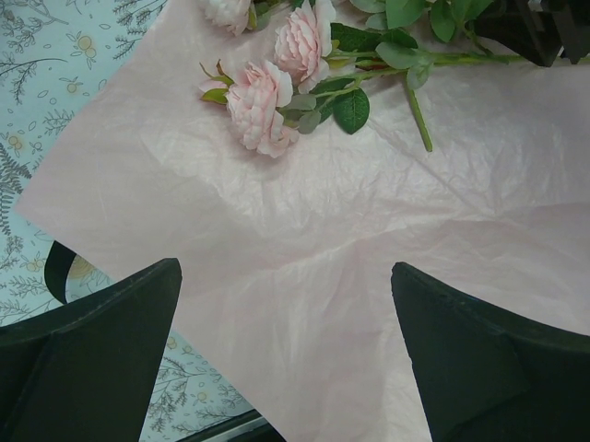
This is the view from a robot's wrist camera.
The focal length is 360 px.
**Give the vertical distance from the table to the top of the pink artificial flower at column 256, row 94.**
Roughly 0.066 m.

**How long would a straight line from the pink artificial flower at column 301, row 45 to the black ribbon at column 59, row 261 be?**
Roughly 0.300 m.

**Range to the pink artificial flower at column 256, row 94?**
Roughly 0.265 m.

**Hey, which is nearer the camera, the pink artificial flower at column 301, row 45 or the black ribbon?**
The pink artificial flower.

